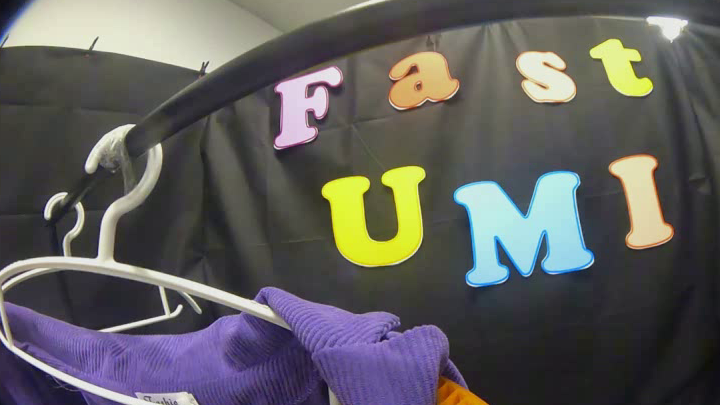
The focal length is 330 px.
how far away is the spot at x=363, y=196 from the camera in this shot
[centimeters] 96.3 centimetres or so.
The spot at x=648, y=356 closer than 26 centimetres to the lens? No.
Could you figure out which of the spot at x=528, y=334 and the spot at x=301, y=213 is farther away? The spot at x=301, y=213.
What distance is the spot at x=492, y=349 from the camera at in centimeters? About 73.4 centimetres from the camera.
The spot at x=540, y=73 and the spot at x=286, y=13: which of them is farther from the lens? The farther one is the spot at x=286, y=13.
